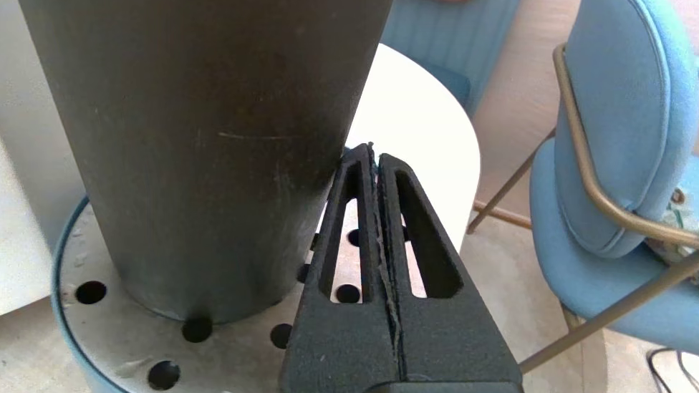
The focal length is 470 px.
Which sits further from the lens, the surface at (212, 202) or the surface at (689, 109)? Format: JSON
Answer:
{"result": "surface at (689, 109)"}
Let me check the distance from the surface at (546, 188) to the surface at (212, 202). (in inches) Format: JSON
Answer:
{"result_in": 34.3}
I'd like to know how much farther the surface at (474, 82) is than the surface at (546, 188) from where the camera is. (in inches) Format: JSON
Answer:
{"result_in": 9.4}
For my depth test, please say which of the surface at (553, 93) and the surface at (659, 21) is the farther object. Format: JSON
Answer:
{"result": "surface at (553, 93)"}
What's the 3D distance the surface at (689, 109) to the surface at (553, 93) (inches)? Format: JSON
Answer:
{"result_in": 25.8}
